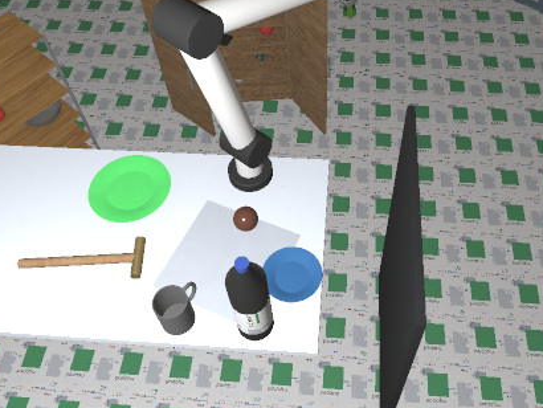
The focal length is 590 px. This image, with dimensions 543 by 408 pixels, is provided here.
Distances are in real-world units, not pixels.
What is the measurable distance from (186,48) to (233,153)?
47.1 cm

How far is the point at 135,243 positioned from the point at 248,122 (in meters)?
0.438

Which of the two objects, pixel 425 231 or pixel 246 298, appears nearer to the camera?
pixel 246 298

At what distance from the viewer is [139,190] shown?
1.684 m

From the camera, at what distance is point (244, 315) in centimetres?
130.0

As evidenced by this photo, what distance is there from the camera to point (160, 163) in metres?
1.715

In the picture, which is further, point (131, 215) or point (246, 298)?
point (131, 215)

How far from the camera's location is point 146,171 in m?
1.717

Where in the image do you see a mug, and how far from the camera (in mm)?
[172,305], 1483 mm

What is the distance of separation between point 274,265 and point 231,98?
447 millimetres

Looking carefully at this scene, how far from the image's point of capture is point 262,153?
1563 mm

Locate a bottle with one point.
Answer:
(249, 298)

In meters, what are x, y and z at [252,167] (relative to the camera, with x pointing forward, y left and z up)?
(1.561, 0.051, 0.097)

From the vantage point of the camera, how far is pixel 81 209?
1666mm

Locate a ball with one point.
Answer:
(245, 219)

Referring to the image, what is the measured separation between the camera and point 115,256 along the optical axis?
154.7 cm

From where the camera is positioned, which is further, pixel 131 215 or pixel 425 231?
pixel 425 231

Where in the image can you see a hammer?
(93, 260)

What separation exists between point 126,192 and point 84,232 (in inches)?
6.15

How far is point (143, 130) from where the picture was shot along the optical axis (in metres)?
2.779

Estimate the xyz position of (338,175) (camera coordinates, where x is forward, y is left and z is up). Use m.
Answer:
(2.559, -0.292, 0.125)
